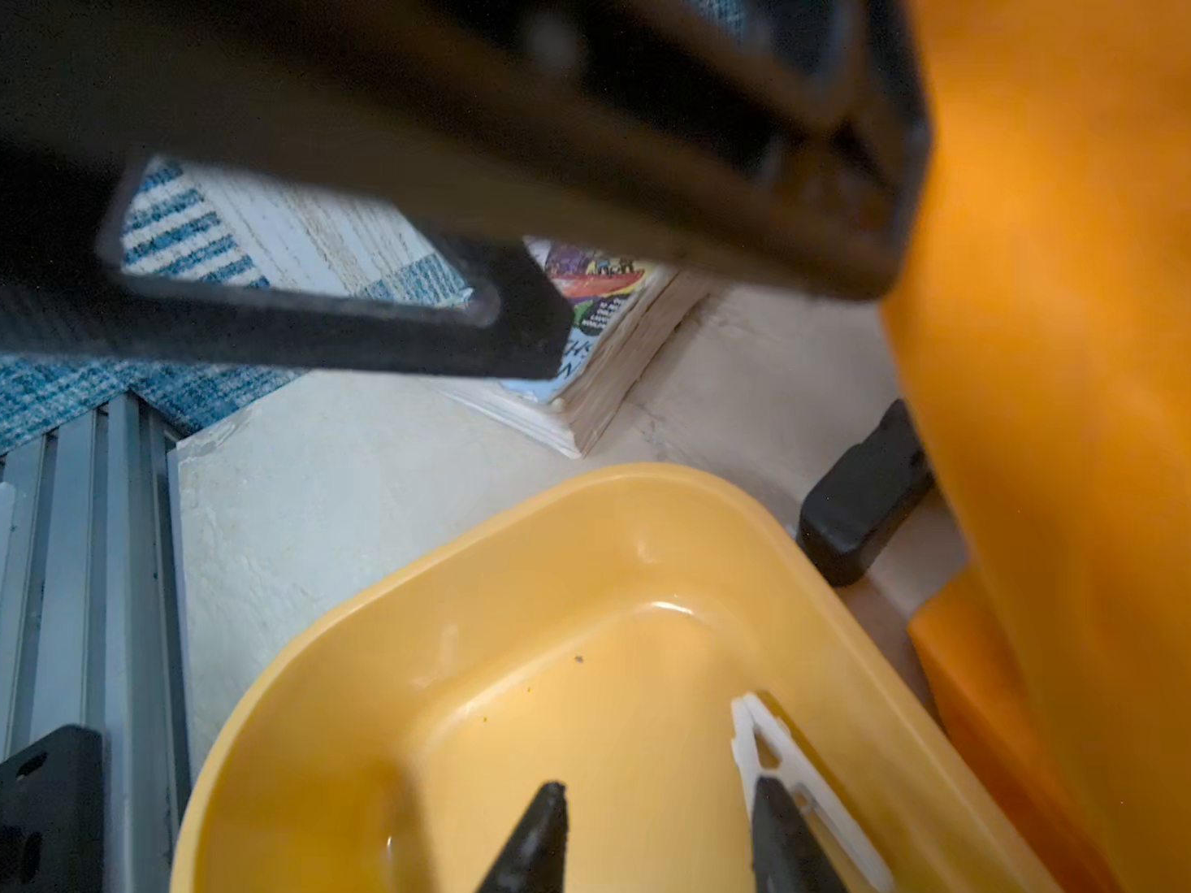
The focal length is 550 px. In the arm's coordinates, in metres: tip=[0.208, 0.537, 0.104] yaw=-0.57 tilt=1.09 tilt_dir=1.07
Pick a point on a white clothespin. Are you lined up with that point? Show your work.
White clothespin: at (852, 834)
Where the gripper would land if lowered straight down: (702, 844)
Offset right in the image ~ 0.043 m
Offset up in the image ~ 0.001 m
Image right, in the arm's axes = (cos(yaw), sin(yaw)) = (cos(-0.57), sin(-0.57)) = (0.842, -0.540)
Image up, in the arm's axes = (-sin(yaw), cos(yaw)) = (0.540, 0.842)
Move = offset right * image right + offset up * image up = 0.043 * (0.842, -0.540) + 0.001 * (0.540, 0.842) = (0.037, -0.022) m
New position = tip + move = (0.208, 0.537) + (0.037, -0.022) = (0.245, 0.515) m
Distance to move = sqrt(0.037**2 + (-0.022)**2) = 0.043 m
Lined up (within 0.02 m)? 0.043 >= 0.02, so no
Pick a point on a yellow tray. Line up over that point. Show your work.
Yellow tray: at (478, 541)
Where the gripper would land if lowered straight down: (702, 844)
Offset right in the image ~ -0.063 m
Offset up in the image ~ 0.072 m
Image right, in the arm's axes = (cos(yaw), sin(yaw)) = (cos(-0.57), sin(-0.57)) = (0.842, -0.540)
Image up, in the arm's axes = (-sin(yaw), cos(yaw)) = (0.540, 0.842)
Move = offset right * image right + offset up * image up = -0.063 * (0.842, -0.540) + 0.072 * (0.540, 0.842) = (-0.014, 0.095) m
New position = tip + move = (0.208, 0.537) + (-0.014, 0.095) = (0.194, 0.632) m
Distance to move = sqrt((-0.014)**2 + 0.095**2) = 0.096 m
Already lined up (within 0.02 m)? 0.096 >= 0.02, so no
